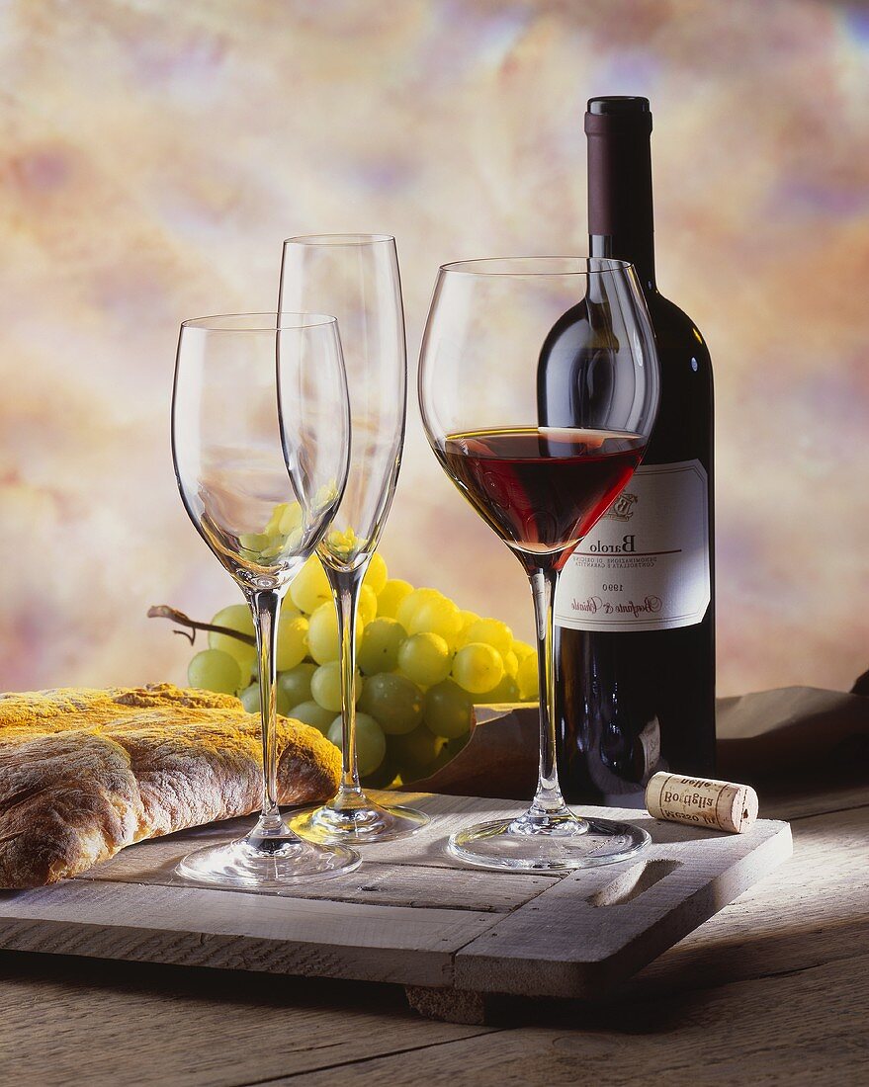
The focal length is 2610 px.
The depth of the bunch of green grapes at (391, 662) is 1235 mm.
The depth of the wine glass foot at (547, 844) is 1017 mm.
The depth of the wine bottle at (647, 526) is 1079 mm.
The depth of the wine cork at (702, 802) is 1050 mm.
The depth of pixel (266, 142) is 1617 mm.
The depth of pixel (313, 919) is 931 mm.
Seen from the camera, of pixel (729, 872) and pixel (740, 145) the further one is pixel (740, 145).
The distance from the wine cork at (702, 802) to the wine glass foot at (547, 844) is 73 mm.
